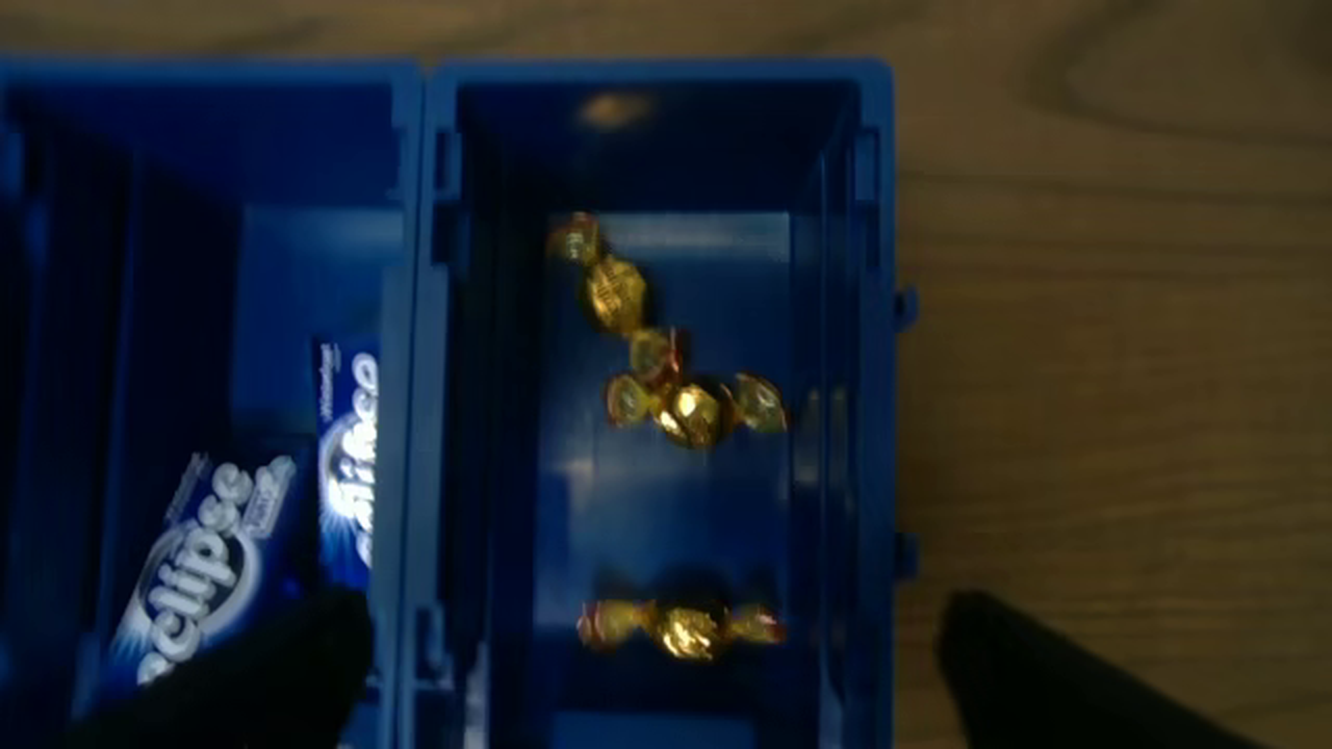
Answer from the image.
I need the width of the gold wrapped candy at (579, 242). Approximately 1.7 cm.
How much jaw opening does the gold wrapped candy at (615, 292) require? Approximately 1.9 cm.
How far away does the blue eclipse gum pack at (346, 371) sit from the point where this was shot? Approximately 19.7 cm.
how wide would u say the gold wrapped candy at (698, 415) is Approximately 2.3 cm.
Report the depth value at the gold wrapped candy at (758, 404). Approximately 21.4 cm.
